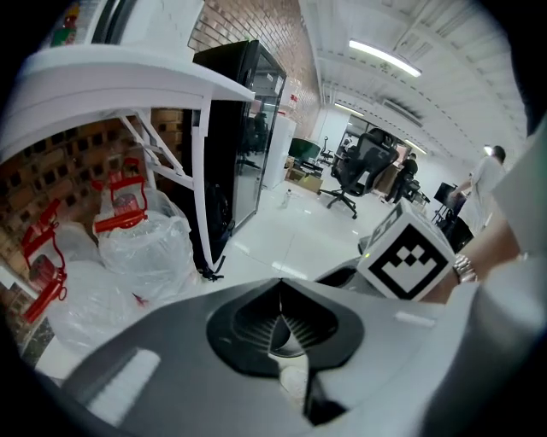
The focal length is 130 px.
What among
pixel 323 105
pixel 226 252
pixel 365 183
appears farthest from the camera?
pixel 323 105

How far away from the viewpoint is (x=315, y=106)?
3424mm

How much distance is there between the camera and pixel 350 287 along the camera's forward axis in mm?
127

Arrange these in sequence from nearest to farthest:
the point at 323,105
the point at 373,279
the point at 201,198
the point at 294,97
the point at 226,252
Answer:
1. the point at 373,279
2. the point at 201,198
3. the point at 226,252
4. the point at 294,97
5. the point at 323,105

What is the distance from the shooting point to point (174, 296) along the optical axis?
0.969 feet

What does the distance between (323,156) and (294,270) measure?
527.6 centimetres

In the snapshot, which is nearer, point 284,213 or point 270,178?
point 284,213

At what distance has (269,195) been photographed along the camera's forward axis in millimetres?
1469

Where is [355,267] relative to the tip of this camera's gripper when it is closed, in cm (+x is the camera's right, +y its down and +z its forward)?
(10.5, 1.9, 5.1)

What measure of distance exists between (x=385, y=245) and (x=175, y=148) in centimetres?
95.4

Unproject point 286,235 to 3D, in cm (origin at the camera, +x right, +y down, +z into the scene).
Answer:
(7.8, 15.1, 101.4)

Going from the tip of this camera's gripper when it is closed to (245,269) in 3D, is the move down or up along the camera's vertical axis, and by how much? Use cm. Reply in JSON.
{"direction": "down", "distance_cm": 24.7}

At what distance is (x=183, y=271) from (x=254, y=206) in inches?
30.28

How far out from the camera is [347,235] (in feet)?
4.13

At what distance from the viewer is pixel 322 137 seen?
467.3 cm

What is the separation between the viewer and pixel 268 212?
3.941ft

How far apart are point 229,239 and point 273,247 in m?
0.31

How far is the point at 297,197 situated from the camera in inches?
64.45

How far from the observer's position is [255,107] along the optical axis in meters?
0.49

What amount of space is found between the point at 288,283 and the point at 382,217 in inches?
110.54

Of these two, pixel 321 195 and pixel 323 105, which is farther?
pixel 323 105

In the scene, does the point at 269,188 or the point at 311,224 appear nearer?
the point at 311,224

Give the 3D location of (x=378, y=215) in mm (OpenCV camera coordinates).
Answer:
(1891, -27, 2061)

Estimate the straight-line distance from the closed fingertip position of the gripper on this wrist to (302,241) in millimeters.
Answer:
933

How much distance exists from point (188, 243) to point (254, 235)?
1.946ft

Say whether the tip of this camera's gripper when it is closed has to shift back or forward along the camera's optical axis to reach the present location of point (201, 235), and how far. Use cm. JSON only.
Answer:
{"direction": "forward", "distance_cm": 34.0}

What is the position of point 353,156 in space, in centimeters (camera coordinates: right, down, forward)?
(85.5, -67.8, 125.0)
